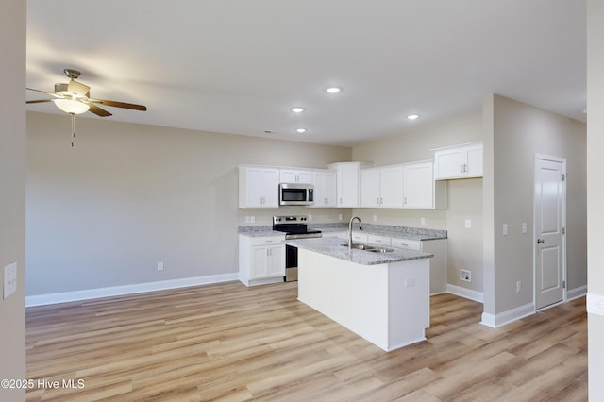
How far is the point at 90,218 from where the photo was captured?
15.1 feet

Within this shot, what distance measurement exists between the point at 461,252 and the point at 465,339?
1.78m

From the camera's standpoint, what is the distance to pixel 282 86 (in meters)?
3.31

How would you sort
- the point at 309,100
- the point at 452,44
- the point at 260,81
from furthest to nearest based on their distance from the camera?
the point at 309,100
the point at 260,81
the point at 452,44

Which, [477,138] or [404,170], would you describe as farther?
[404,170]

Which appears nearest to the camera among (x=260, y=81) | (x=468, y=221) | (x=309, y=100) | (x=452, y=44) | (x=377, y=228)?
(x=452, y=44)

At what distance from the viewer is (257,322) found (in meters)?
3.70

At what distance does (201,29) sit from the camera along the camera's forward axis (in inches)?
87.4

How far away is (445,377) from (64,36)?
13.3ft

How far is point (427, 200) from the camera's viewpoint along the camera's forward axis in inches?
191

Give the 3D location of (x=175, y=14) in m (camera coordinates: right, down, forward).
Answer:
(-0.85, -1.25, 2.04)

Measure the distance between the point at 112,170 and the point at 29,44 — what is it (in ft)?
8.42

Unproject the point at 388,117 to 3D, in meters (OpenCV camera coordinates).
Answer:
(1.28, -1.24, 4.51)

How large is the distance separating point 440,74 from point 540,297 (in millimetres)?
3290

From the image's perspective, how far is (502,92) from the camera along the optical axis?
135 inches

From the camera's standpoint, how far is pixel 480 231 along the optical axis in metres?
4.39

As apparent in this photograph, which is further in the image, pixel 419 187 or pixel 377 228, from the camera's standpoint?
pixel 377 228

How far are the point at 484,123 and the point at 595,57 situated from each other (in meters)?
2.08

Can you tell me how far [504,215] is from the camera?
3594 millimetres

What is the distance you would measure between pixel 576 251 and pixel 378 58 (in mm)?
4515

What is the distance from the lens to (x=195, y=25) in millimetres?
2178

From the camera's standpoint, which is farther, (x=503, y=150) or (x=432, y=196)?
(x=432, y=196)

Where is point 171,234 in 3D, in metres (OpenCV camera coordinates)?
(-2.20, 0.56, 5.12)
